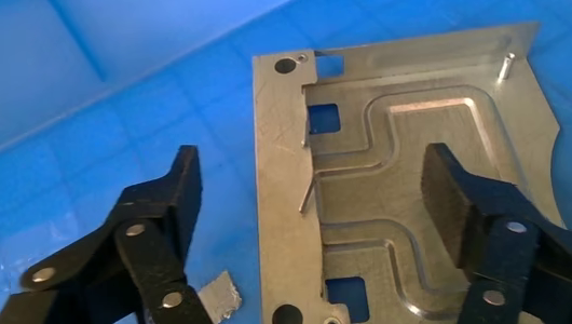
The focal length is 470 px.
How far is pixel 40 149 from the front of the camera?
244 millimetres

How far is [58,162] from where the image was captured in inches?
9.33

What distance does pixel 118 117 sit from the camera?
0.247 metres

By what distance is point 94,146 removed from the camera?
0.785 ft

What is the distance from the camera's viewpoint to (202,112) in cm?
24.0

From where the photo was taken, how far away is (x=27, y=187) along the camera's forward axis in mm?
231
